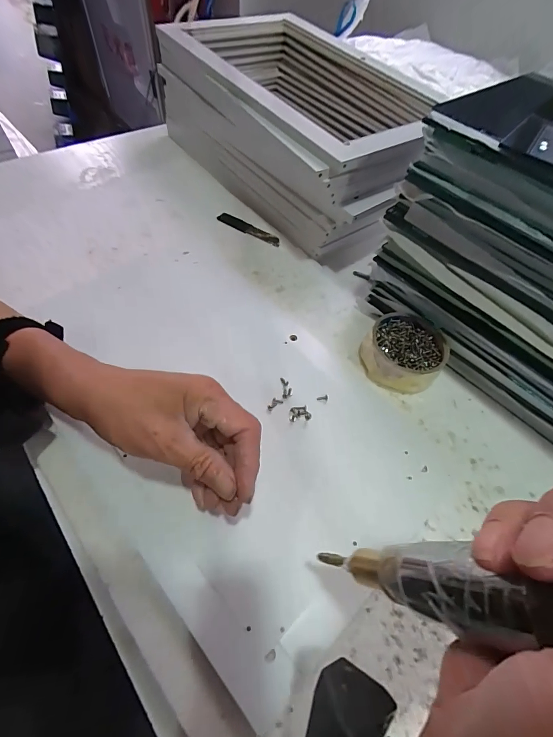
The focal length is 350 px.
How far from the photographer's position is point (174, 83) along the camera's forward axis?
1.843 ft

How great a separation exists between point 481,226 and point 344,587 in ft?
1.067

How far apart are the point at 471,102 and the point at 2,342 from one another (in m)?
0.469

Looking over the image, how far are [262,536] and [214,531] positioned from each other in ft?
0.124

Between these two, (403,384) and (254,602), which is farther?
(403,384)

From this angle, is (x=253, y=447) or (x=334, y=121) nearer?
(x=253, y=447)

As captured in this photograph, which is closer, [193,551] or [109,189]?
[193,551]

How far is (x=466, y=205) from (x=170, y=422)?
309 millimetres

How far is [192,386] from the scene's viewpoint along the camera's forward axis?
0.246 meters

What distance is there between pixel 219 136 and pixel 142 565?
583 millimetres

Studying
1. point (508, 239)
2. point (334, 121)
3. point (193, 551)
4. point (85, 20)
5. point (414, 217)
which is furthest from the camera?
point (85, 20)

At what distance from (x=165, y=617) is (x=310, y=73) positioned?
2.591 feet

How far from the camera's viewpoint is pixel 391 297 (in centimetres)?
41.7

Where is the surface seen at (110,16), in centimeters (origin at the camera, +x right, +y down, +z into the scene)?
(-69.2, -146.8, 144.7)

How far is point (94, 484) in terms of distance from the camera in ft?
0.980

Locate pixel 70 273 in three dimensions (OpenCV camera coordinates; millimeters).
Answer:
(-251, -116, 423)

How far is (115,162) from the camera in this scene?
1.968 ft

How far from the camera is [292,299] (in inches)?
17.47

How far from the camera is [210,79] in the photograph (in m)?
0.469

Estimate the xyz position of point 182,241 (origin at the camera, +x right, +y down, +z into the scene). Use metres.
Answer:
(-0.127, -0.171, 0.469)

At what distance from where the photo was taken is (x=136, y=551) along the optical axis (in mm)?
270

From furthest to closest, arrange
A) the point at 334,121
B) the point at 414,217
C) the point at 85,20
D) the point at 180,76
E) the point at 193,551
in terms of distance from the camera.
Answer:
the point at 85,20 > the point at 334,121 > the point at 180,76 > the point at 414,217 > the point at 193,551

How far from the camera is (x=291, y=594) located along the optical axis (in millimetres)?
259
